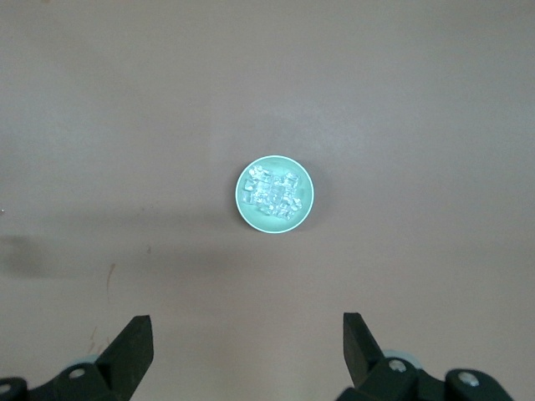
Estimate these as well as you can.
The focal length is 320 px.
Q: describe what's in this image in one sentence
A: A small mint-green bowl filled with clear, shiny pieces sits on a plain grayish surface, with two black gripper fingers at the bottom of the frame.
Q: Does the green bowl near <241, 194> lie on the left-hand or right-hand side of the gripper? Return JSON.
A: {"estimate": "left"}
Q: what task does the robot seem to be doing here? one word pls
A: Reaching
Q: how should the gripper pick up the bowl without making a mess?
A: Grip it gently by the rim and keep it level so the contents don't spill.
